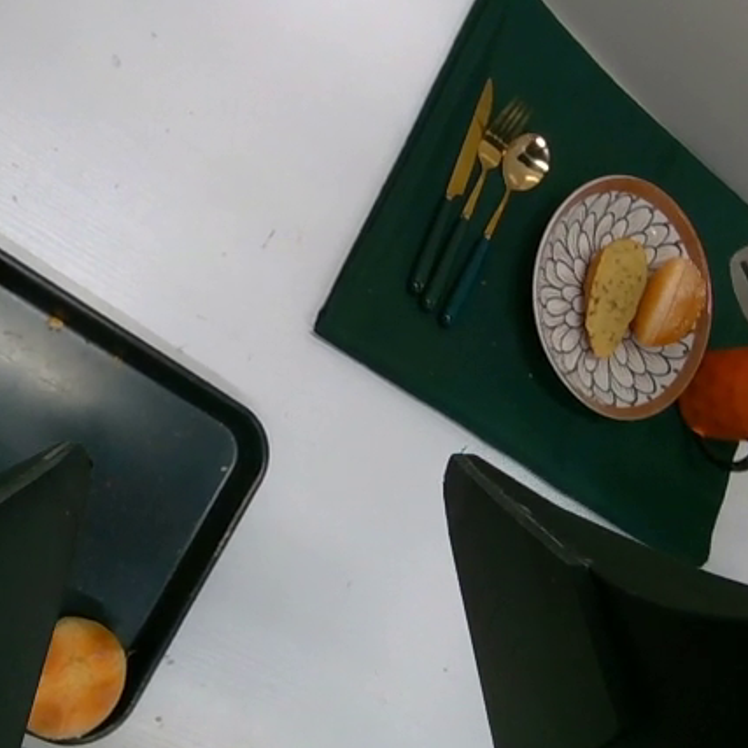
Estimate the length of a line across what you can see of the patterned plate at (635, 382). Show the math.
Actual size: about 20.6 cm
Opposite edges: (621, 177), (621, 419)
Apparent size = 419 - 177 = 242 px
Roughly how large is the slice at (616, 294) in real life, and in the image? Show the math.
Actual size: about 8.9 cm
Opposite edges: (616, 240), (616, 345)
Apparent size = 345 - 240 = 105 px
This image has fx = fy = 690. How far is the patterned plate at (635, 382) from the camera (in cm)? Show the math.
Depth = focal length * actual size / apparent size = 690 * 20.6 / 242 = 58.7 cm
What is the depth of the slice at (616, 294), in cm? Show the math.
Depth = focal length * actual size / apparent size = 690 * 8.9 / 105 = 58.5 cm
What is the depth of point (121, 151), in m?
0.455
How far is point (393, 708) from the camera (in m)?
0.535
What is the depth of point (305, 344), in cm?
50.7
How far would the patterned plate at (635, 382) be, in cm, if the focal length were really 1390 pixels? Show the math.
Depth = focal length * actual size / apparent size = 1390 * 20.6 / 242 = 118.3 cm
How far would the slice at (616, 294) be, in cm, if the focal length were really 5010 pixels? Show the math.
Depth = focal length * actual size / apparent size = 5010 * 8.9 / 105 = 424.7 cm
